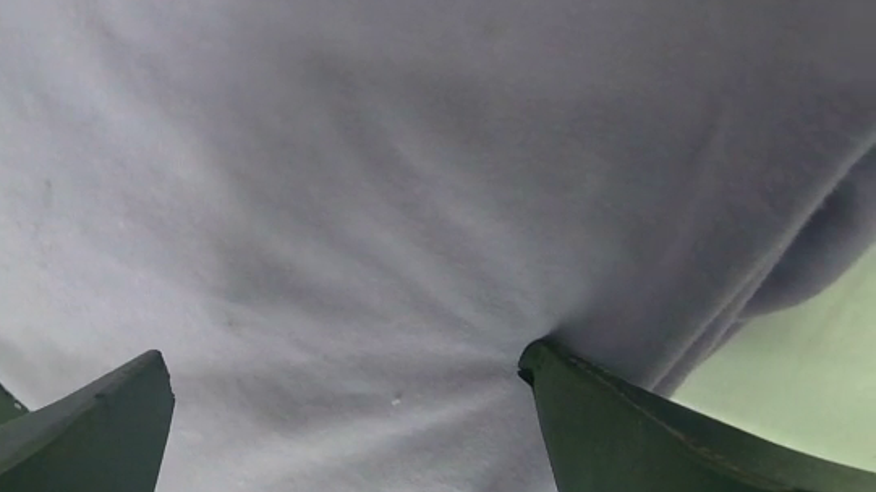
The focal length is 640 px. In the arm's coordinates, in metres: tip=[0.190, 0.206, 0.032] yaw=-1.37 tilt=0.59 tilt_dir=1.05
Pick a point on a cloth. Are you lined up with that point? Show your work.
Cloth: at (331, 148)
Where the gripper would land: (395, 308)
Offset right in the picture: about -0.022 m
Offset up in the picture: about 0.039 m
Picture right, in the arm's axes = (cos(yaw), sin(yaw)) = (cos(-1.37), sin(-1.37)) = (0.199, -0.980)
Picture up, in the arm's axes = (-sin(yaw), cos(yaw)) = (0.980, 0.199)
Move = offset right * picture right + offset up * picture up = -0.022 * (0.199, -0.980) + 0.039 * (0.980, 0.199) = (0.034, 0.029) m
New position = tip + move = (0.190, 0.206) + (0.034, 0.029) = (0.224, 0.235) m
Length of the move = sqrt(0.034^2 + 0.029^2) = 0.045 m
Lined up (within 0.02 m)? 0.045 >= 0.02, so no
